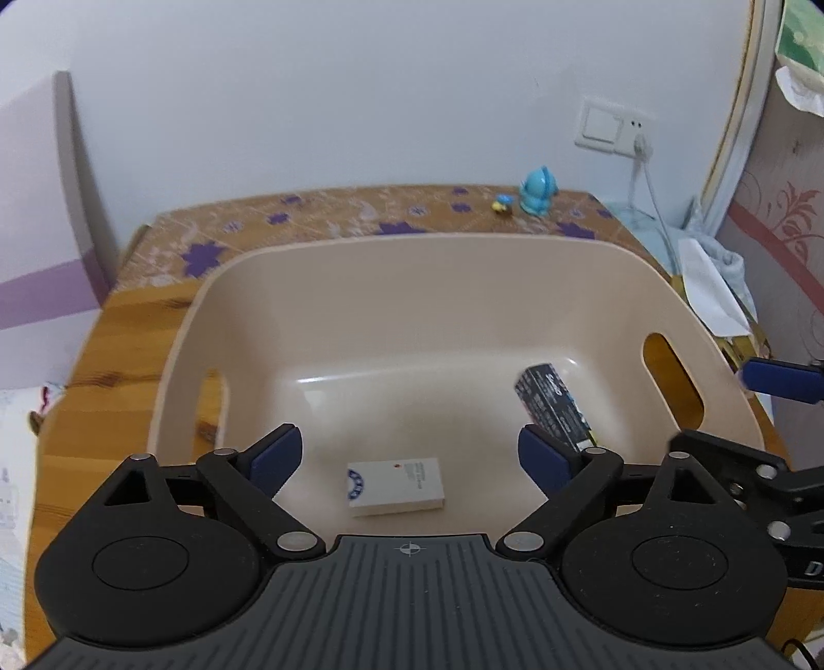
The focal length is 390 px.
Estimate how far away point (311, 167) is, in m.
0.512
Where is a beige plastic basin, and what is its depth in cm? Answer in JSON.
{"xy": [443, 289], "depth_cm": 26.4}
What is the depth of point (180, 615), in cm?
3.7
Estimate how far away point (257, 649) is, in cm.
3.5
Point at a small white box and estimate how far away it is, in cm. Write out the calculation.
Location: (396, 487)
Edges: (347, 490), (442, 483)
Size in pixels = sqrt((442 - 347)^2 + (490 - 483)^2) = 95 px
Real size: about 6.0 cm
Distance from the camera = focal length * real size / size in pixels = 390 * 6.0 / 95 = 24.6 cm
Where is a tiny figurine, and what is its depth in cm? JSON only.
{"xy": [501, 205], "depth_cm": 49.2}
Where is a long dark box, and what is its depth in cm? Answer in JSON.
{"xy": [554, 411], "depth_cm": 26.6}
